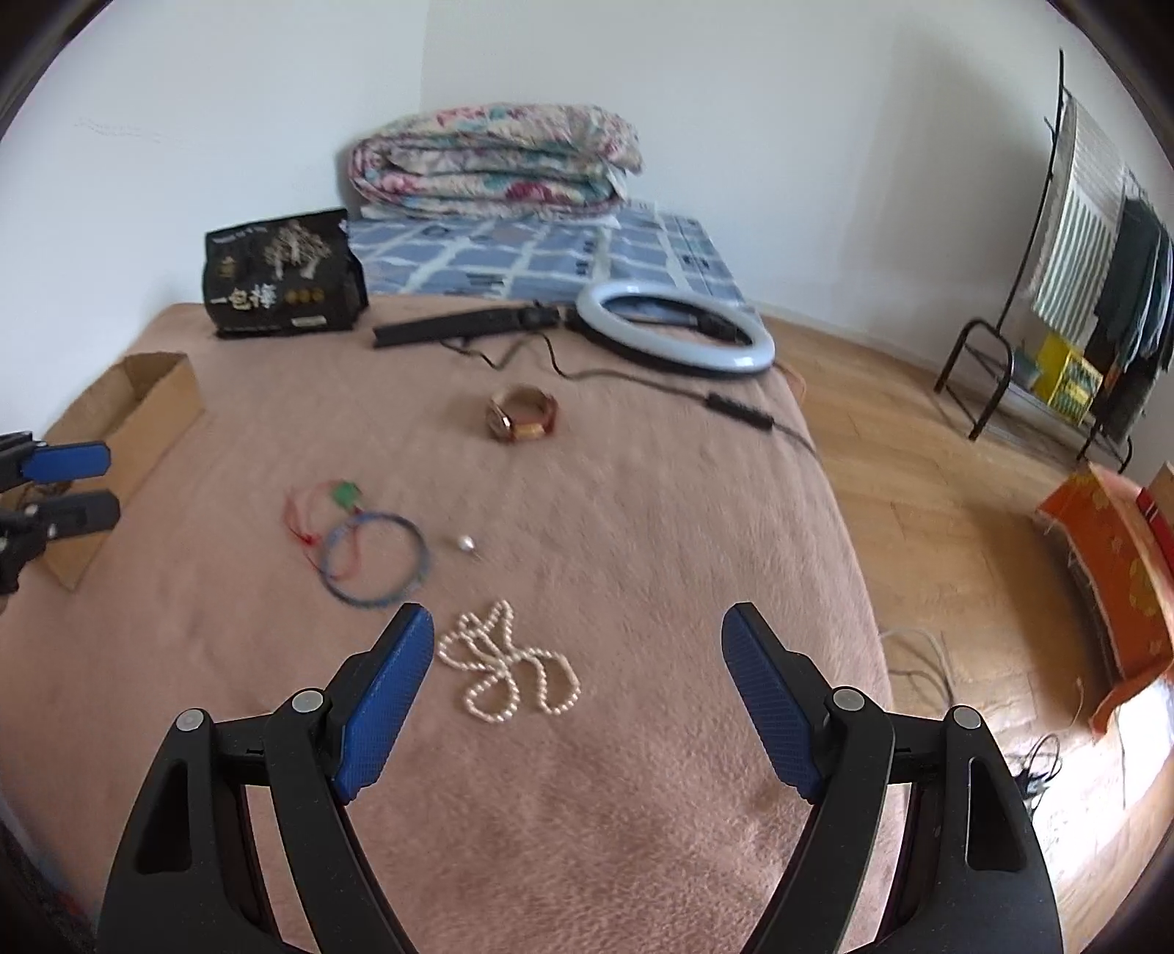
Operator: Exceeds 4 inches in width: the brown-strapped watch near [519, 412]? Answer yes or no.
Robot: no
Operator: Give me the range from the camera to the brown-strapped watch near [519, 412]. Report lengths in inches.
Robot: approx. 14.5 inches
